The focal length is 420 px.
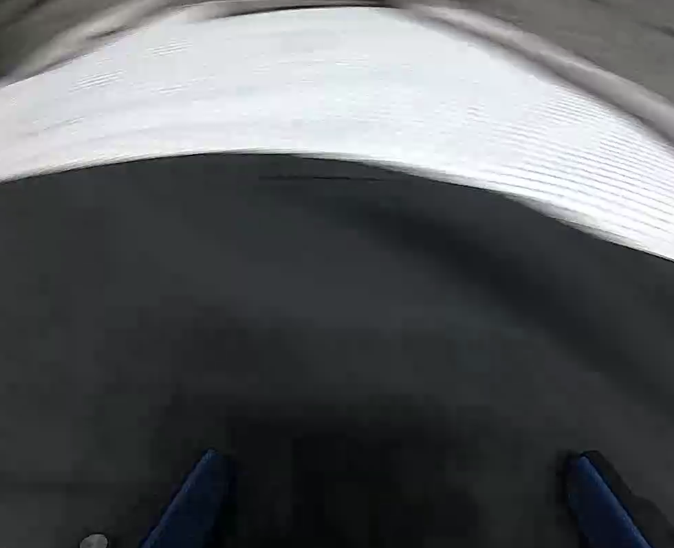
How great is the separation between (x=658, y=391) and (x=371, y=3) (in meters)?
0.361

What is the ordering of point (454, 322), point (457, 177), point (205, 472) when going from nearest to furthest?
point (205, 472), point (454, 322), point (457, 177)

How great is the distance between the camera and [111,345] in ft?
0.425

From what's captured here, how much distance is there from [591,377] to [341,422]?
84 mm

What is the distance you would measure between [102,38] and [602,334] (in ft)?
1.603

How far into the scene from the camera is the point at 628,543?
2.29 inches

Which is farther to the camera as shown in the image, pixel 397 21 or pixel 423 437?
pixel 397 21

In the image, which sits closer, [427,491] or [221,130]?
[427,491]

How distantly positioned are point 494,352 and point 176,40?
13.65 inches

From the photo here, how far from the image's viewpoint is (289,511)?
0.099 m

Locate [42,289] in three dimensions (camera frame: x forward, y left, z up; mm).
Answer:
(146, 123, -1)

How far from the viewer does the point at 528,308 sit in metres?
0.137

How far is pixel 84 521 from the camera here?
9.3cm

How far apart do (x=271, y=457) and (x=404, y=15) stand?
0.345 metres

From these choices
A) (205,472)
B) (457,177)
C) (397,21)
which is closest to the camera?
(205,472)

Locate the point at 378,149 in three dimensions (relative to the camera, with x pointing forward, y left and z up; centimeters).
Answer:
(19.5, -1.8, 5.9)

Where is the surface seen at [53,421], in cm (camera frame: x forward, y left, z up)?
(11.2, 9.6, -4.4)

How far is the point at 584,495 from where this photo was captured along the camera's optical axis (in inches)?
3.36

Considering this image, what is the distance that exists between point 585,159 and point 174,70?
27.1 cm

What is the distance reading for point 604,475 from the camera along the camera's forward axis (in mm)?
82

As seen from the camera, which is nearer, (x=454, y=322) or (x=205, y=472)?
(x=205, y=472)

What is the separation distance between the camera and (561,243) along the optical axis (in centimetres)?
15.6

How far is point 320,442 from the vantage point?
0.111 m
